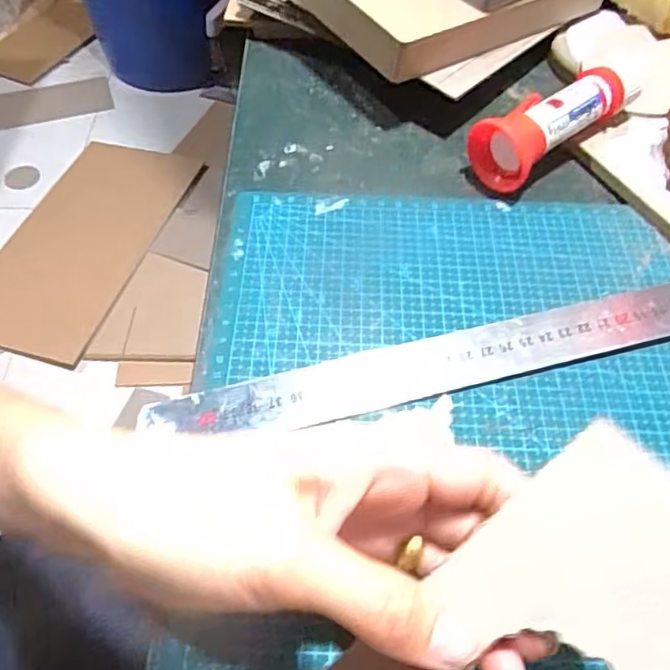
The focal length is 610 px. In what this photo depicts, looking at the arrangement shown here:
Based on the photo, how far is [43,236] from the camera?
1.44 metres

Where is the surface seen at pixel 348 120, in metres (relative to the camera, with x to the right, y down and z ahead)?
(0.009, -0.135, 0.383)

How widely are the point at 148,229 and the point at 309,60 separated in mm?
1057

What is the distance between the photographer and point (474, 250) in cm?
32.0

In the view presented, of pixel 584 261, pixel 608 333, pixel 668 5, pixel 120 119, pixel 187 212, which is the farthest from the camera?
pixel 120 119

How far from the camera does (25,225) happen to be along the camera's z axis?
4.759 feet

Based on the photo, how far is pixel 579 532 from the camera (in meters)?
0.17

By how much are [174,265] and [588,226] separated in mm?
1120

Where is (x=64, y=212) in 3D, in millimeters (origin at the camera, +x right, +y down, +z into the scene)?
(-645, -291, 1452)

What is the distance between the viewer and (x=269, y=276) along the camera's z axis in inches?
12.08

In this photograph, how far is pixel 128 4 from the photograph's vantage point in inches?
58.01

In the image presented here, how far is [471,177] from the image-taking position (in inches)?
13.90

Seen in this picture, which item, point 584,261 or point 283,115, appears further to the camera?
point 283,115

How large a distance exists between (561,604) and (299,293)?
0.18 meters

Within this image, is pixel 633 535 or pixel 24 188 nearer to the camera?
pixel 633 535

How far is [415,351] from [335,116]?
0.598ft

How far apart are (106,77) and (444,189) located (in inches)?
64.35

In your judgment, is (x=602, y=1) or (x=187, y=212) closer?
(x=602, y=1)

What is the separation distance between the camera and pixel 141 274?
132.8 centimetres

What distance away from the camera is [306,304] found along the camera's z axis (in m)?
0.30

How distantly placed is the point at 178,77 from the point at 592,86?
4.983 feet

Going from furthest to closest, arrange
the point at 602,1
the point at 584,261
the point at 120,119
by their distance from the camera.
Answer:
the point at 120,119, the point at 602,1, the point at 584,261

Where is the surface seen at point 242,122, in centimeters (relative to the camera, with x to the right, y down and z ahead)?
(-5.7, -13.2, 37.6)
